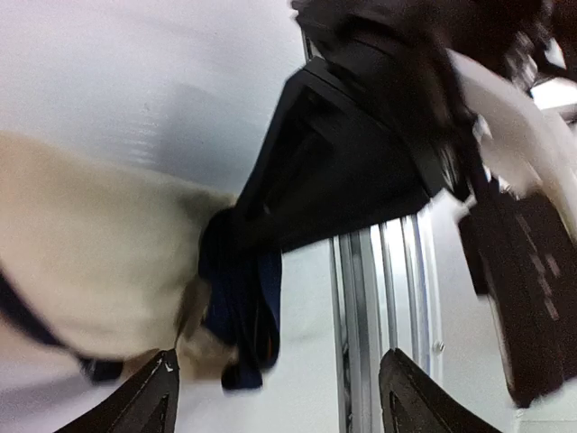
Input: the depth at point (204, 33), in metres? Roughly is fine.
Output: Around 0.16 m.
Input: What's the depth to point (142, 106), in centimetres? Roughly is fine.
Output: Around 13 cm.
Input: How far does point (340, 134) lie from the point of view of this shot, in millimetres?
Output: Around 93 mm.
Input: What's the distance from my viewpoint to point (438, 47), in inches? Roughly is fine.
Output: Around 3 in.
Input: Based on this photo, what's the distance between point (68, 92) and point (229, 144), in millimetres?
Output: Around 85 mm.
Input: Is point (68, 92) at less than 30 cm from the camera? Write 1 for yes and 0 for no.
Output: 1
